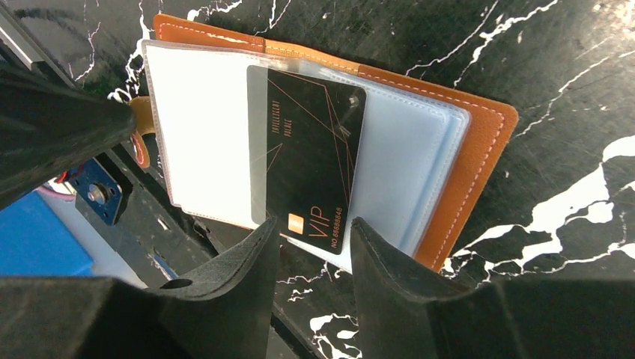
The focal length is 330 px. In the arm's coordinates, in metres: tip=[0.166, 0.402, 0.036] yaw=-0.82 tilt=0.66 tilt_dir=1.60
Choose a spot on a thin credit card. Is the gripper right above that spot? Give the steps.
Thin credit card: pixel (316, 106)
Going straight down, the gripper lands at: (322, 215)
Offset right in the image ≈ -0.001 m
Offset up in the image ≈ 0.053 m
Image right, in the arm's axes = (cos(yaw), sin(yaw)) = (cos(-0.82), sin(-0.82)) = (0.682, -0.731)
Image up, in the arm's axes = (-sin(yaw), cos(yaw)) = (0.731, 0.682)
Move = offset right × image right + offset up × image up = -0.001 × (0.682, -0.731) + 0.053 × (0.731, 0.682) = (0.038, 0.037) m
Target = tip + move = (0.166, 0.402) + (0.038, 0.037) = (0.204, 0.439) m
Length of the move = √(0.038² + 0.037²) = 0.053 m
Lined up (within 0.02 m)? 0.053 ≥ 0.02, so no
